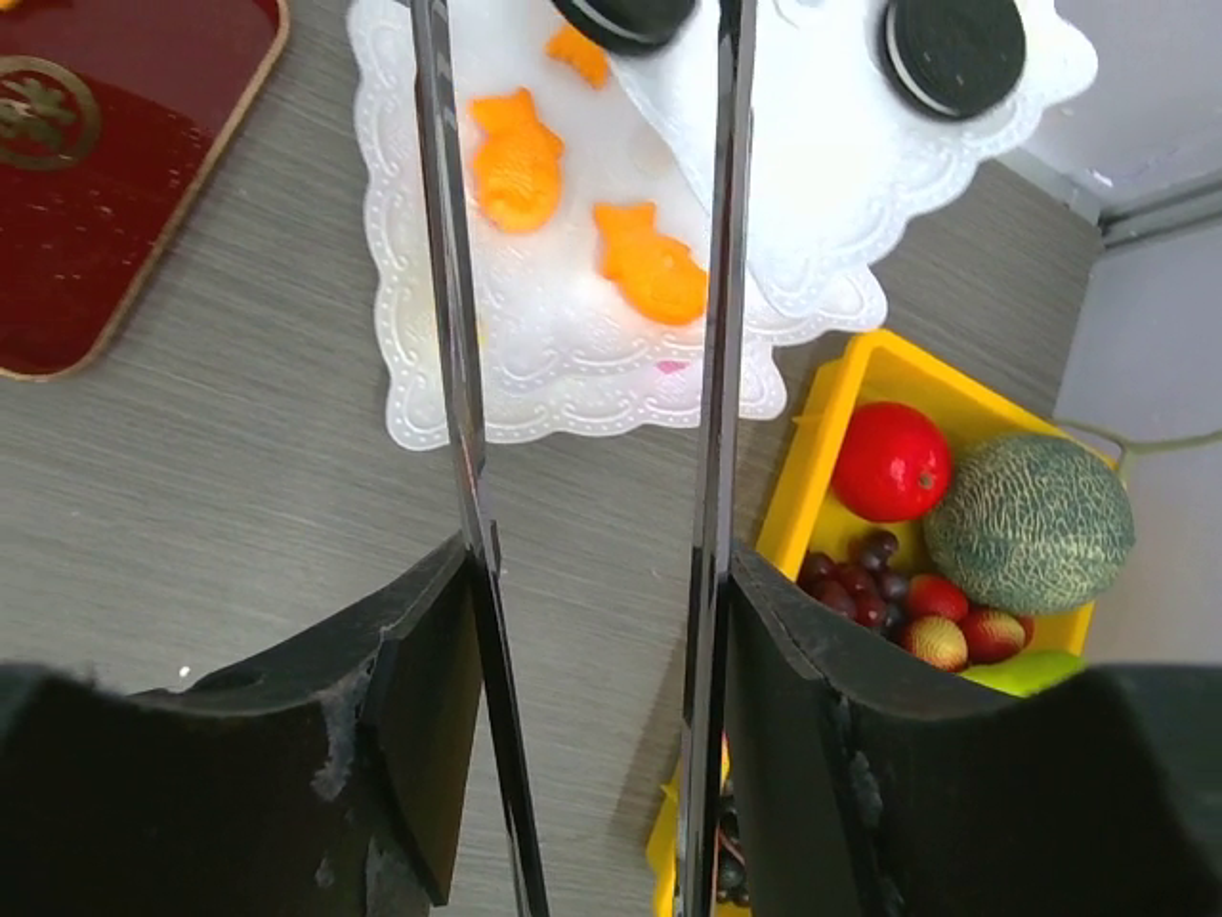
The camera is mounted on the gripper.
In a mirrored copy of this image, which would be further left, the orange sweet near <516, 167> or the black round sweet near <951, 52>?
the black round sweet
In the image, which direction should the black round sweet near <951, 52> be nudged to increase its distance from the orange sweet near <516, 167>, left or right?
right
